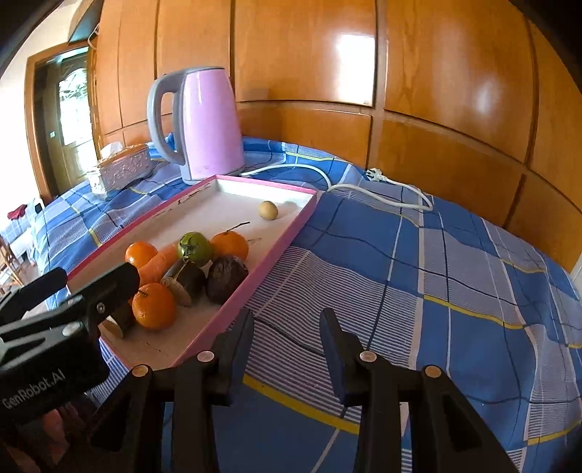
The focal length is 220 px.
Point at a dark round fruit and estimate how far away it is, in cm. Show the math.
Location: (227, 271)
Edge pixels: (207, 296), (239, 258)
Span in the image = √((239 − 207)² + (296 − 258)²) = 50 px
Actual span ≈ 4.2 cm
Distance = focal length × actual span ÷ span in the image = 220 × 4.2 ÷ 50 = 18.5 cm
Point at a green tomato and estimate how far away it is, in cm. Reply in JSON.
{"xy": [195, 248], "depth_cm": 17.9}
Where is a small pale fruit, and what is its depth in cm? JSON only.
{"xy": [267, 209], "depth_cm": 28.6}
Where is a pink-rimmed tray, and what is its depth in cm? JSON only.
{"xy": [219, 202], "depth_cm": 33.8}
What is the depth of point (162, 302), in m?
0.15
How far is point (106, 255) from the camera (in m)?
0.20
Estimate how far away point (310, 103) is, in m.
0.43
